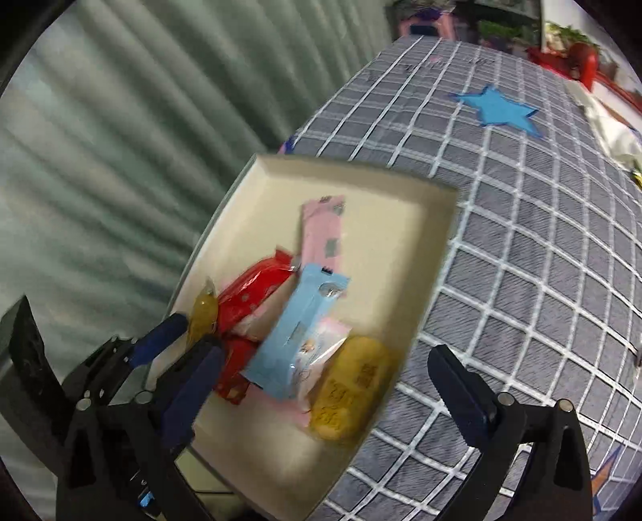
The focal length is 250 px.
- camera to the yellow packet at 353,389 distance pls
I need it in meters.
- ~0.139 m.
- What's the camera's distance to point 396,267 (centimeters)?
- ~17.1 cm.
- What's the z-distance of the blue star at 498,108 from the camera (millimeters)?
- ~188 mm.
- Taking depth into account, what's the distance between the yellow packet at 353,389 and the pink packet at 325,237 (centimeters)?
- ~10.9 cm.
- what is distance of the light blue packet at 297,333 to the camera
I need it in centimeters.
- ~15.2 cm.
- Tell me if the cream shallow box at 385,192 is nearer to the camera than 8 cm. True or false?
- False.
